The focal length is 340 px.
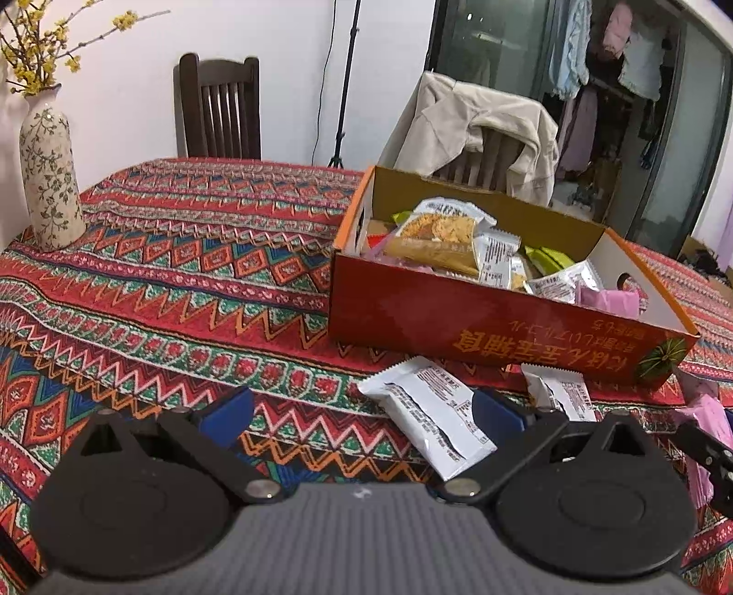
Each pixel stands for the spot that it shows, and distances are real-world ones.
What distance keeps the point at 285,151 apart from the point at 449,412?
140.1 centimetres

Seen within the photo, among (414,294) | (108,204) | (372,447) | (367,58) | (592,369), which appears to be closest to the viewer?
(372,447)

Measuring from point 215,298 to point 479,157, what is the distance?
1039 millimetres

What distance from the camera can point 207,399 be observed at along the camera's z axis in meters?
0.181

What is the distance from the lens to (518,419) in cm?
9.5

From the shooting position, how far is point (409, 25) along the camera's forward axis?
1.281 meters

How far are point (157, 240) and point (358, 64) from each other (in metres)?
1.540

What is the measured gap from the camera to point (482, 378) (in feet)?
0.744

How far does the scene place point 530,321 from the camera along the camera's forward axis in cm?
20.3

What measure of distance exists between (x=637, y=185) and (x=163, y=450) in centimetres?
387.5

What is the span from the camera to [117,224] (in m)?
0.333

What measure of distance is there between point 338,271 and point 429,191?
23.3cm

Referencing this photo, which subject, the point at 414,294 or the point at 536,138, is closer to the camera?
the point at 414,294

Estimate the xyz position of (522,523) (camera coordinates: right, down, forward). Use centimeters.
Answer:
(2.7, 3.7, 4.5)

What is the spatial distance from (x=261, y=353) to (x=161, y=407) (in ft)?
0.250

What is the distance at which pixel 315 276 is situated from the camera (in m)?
0.298

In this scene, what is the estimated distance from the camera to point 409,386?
0.650 ft

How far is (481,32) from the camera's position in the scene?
136.8 centimetres

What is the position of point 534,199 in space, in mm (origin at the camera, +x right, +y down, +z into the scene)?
(586, -362, 1036)

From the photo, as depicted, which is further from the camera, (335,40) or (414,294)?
(335,40)

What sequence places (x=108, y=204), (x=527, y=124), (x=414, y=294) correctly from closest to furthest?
(x=414, y=294) → (x=108, y=204) → (x=527, y=124)

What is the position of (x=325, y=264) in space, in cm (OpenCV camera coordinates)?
(-3.6, -3.7, 31.5)

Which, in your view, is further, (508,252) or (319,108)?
(319,108)
